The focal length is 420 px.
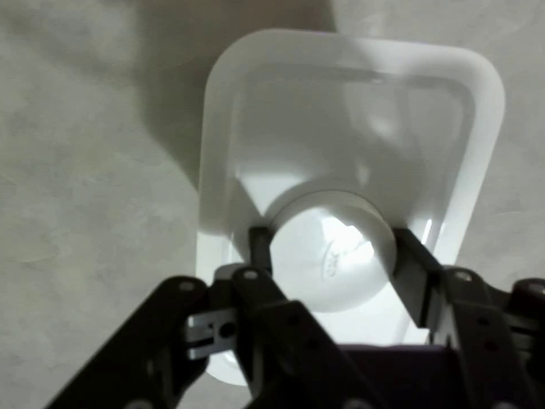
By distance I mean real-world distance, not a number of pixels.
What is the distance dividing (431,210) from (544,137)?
21.5 centimetres

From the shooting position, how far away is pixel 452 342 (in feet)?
0.316

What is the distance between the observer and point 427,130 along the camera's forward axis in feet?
0.608

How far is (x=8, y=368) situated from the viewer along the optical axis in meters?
0.385

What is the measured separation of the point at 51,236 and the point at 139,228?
0.073m

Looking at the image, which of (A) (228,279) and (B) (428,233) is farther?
(B) (428,233)

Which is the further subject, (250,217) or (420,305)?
(250,217)

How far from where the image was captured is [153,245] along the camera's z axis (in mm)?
351

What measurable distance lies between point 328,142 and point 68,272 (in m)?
0.277

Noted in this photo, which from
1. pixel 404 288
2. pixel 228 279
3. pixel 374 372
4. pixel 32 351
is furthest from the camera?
pixel 32 351

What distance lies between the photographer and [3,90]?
29.4 cm

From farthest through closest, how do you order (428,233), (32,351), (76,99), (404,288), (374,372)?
(32,351)
(76,99)
(428,233)
(404,288)
(374,372)

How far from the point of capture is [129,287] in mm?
364

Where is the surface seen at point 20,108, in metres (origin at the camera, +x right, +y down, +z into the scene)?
(-0.185, -0.071, 0.300)

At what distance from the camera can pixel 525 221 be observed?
37.7 centimetres

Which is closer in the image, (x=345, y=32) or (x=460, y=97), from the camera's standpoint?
(x=460, y=97)

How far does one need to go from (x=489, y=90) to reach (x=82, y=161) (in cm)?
27.7

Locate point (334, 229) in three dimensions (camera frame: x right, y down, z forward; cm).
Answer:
(2.7, 1.1, 18.2)

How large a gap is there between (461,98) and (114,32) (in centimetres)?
23.1

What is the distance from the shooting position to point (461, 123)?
0.607 ft

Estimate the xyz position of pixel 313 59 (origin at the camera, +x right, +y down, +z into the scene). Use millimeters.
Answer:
(16, -58, 167)

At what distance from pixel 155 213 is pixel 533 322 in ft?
0.922

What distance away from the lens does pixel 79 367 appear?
39.1 cm
